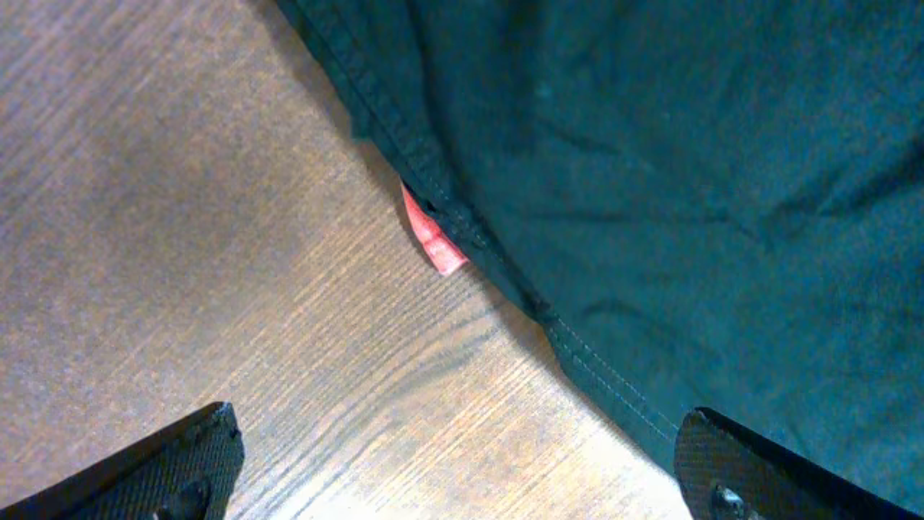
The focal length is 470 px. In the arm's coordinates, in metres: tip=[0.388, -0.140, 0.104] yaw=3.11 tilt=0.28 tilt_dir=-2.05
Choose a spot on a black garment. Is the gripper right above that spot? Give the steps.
Black garment: at (656, 150)
Spot straight below the gripper: (427, 292)
Gap right in the picture ≈ 0.099 m
Gap up in the picture ≈ 0.061 m
Picture right, in the arm's axes = (cos(yaw), sin(yaw)) = (cos(3.11), sin(3.11)) = (-1.000, 0.032)
Picture up, in the arm's axes = (-sin(yaw), cos(yaw)) = (-0.032, -1.000)
Move = gap right × picture right + gap up × picture up = 0.099 × (-1.000, 0.032) + 0.061 × (-0.032, -1.000) = (-0.101, -0.058) m
New position = tip + move = (0.388, -0.140) + (-0.101, -0.058) = (0.287, -0.198) m
Distance to move = √((-0.101)² + (-0.058)²) = 0.116 m
Lined up (within 0.02 m)? 0.116 ≥ 0.02, so no
